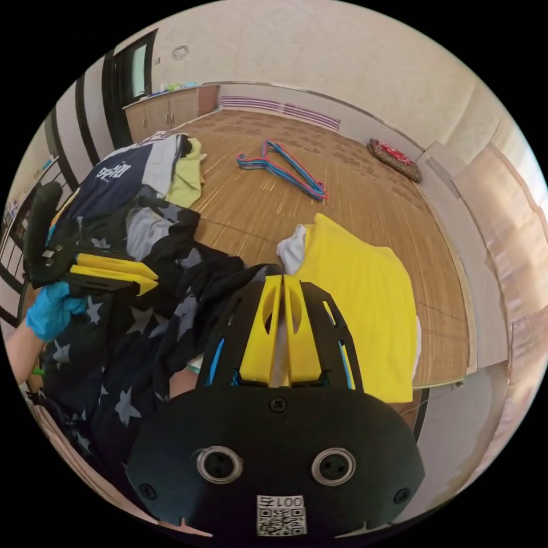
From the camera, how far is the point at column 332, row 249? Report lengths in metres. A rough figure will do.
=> ~0.23 m
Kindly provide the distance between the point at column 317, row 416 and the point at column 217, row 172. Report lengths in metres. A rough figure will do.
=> ~0.64 m
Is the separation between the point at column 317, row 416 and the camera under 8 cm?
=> yes
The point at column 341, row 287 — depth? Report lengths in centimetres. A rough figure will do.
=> ~19 cm
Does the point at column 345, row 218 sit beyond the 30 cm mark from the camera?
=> yes
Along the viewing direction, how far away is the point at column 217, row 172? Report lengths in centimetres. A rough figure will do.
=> ~47 cm
